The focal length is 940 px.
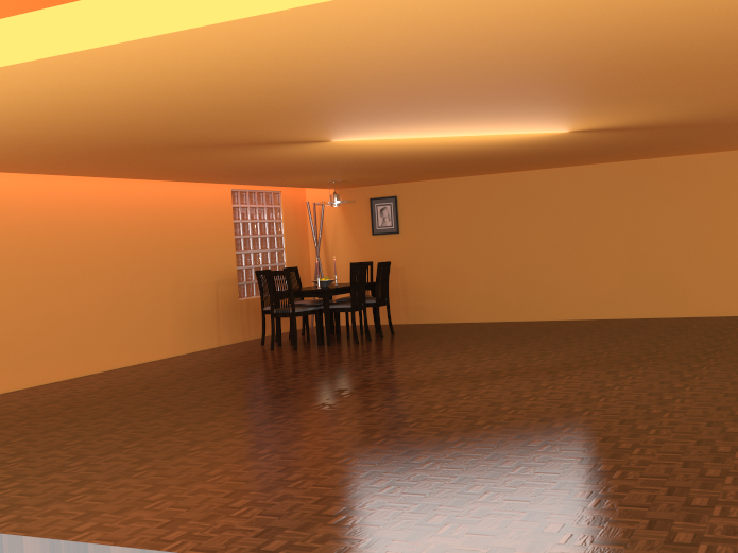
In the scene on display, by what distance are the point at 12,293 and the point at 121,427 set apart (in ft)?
8.43

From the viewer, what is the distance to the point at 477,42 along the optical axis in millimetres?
3524

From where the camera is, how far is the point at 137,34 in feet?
10.1

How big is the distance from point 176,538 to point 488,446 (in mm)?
1707

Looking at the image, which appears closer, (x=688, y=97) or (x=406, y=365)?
(x=688, y=97)

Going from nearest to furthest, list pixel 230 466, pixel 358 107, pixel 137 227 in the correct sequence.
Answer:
pixel 230 466 < pixel 358 107 < pixel 137 227

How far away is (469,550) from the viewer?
9.81 feet

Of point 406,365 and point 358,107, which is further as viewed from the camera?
point 406,365

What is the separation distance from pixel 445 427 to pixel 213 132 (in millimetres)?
2186

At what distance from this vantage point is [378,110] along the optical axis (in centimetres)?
513

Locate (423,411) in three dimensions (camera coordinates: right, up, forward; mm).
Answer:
(316, -788, 5501)

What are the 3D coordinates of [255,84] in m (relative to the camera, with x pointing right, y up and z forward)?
(-0.49, 0.83, 4.07)

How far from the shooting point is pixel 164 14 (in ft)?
9.98

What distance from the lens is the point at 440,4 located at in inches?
115

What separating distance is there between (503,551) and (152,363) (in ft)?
21.2

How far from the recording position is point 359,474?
407cm

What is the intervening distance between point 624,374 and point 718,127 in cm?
223

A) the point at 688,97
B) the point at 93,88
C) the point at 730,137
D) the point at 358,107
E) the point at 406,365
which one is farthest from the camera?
the point at 730,137

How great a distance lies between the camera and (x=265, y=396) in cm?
645

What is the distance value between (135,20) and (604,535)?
7.46 ft

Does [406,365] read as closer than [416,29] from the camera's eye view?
No

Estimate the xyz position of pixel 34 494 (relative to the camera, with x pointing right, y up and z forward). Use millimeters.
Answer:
(-1462, -952, 4088)

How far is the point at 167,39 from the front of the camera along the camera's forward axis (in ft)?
10.3
